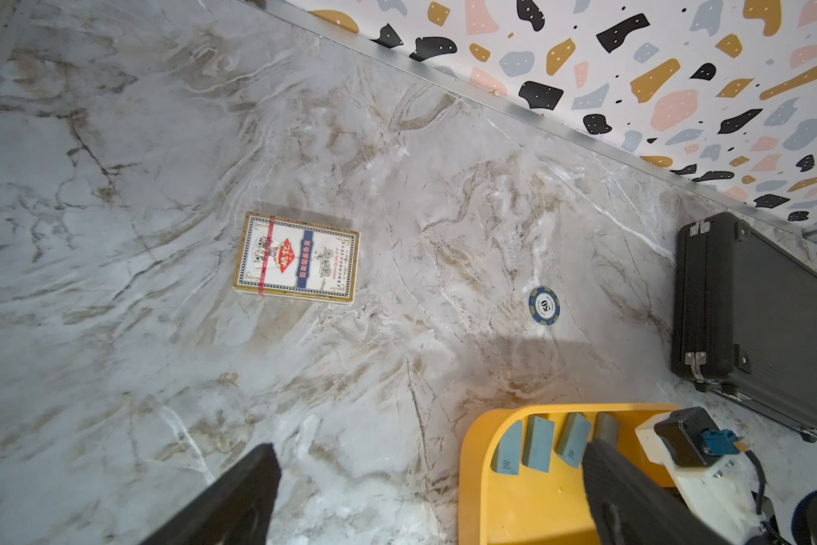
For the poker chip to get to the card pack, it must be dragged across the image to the left.
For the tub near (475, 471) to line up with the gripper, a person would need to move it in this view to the left.
